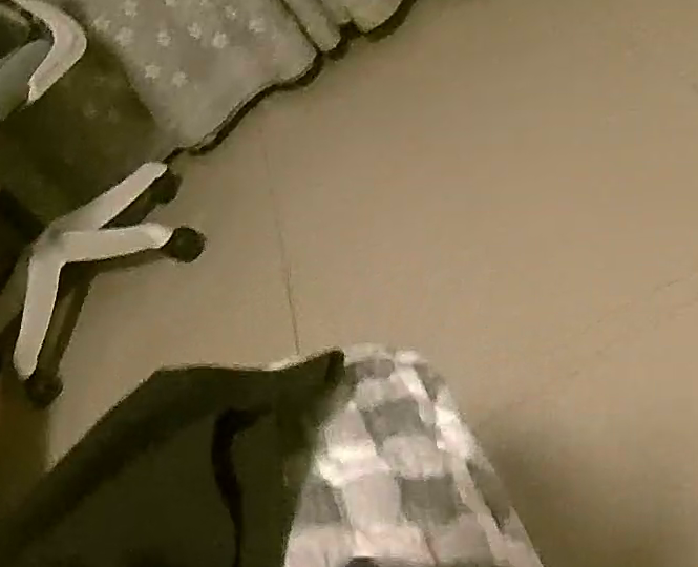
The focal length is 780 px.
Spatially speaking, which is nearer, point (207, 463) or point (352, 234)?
point (207, 463)

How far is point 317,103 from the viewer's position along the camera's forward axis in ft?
4.81

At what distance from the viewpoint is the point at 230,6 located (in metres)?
1.45

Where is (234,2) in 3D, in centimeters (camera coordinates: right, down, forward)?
(-20.4, -55.0, 144.4)

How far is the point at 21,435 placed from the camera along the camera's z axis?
1138 millimetres

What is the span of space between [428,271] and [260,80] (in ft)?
2.58

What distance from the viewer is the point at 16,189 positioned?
1.49m

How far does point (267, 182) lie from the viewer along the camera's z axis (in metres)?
1.32

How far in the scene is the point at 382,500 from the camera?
180 mm

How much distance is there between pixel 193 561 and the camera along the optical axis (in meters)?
0.15

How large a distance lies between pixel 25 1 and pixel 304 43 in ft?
1.80

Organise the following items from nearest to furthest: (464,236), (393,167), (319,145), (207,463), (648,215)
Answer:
(207,463), (648,215), (464,236), (393,167), (319,145)

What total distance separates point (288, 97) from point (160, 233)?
484 mm

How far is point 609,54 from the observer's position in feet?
3.40

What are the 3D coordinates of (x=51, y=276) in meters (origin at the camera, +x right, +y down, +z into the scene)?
(-0.515, -0.019, 1.298)

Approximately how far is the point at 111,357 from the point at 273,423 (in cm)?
104.9

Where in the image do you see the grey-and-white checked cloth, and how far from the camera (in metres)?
[407,488], 0.184 metres

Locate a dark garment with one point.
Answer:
(163, 446)

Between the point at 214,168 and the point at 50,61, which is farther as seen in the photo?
the point at 214,168
